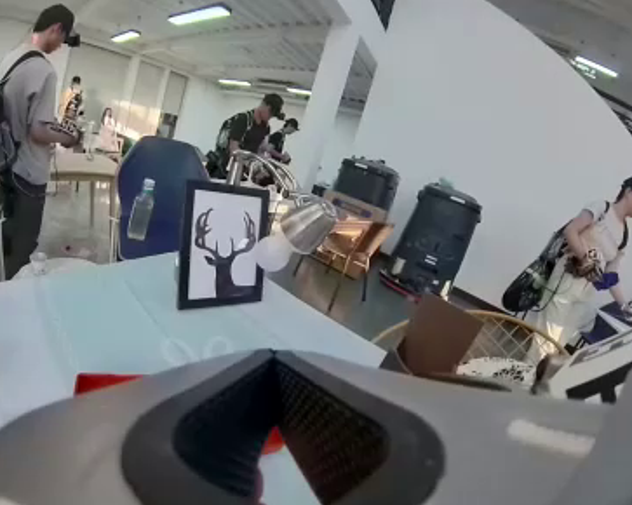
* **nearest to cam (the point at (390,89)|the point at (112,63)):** The point at (390,89)
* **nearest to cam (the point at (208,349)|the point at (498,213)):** The point at (208,349)
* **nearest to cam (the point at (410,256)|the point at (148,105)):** The point at (410,256)
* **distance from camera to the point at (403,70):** 262 centimeters
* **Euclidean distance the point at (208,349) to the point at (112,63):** 573 centimeters
